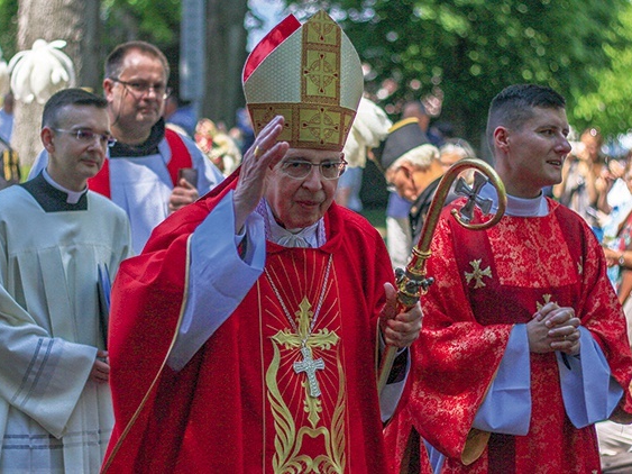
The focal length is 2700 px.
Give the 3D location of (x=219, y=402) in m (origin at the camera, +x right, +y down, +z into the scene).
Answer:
(-0.29, 0.50, 8.14)

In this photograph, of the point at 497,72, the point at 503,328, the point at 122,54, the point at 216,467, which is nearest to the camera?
the point at 216,467

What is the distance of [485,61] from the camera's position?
40067mm

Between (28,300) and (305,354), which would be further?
(28,300)

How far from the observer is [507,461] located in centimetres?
1041

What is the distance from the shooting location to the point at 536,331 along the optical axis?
10.2 meters

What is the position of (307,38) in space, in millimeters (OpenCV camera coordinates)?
(-29, -629, 8586)

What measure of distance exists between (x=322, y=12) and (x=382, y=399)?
1420mm

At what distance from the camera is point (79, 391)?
11069 millimetres

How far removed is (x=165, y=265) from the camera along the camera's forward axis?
800 centimetres

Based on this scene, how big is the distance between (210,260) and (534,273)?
281cm

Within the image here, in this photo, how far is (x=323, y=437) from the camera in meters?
8.43

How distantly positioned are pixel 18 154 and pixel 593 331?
1081cm

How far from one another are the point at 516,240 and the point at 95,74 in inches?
456

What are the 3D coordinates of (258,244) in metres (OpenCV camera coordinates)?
(-0.17, 0.02, 8.13)

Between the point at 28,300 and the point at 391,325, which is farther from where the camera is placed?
the point at 28,300

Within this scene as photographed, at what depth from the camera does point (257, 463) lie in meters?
8.32

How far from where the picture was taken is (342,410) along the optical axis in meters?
8.56

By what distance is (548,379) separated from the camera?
10431mm

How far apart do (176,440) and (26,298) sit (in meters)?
2.92

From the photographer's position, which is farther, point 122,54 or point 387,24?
point 387,24

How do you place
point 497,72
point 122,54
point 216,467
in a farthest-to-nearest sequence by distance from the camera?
1. point 497,72
2. point 122,54
3. point 216,467

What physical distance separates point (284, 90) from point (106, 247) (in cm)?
312
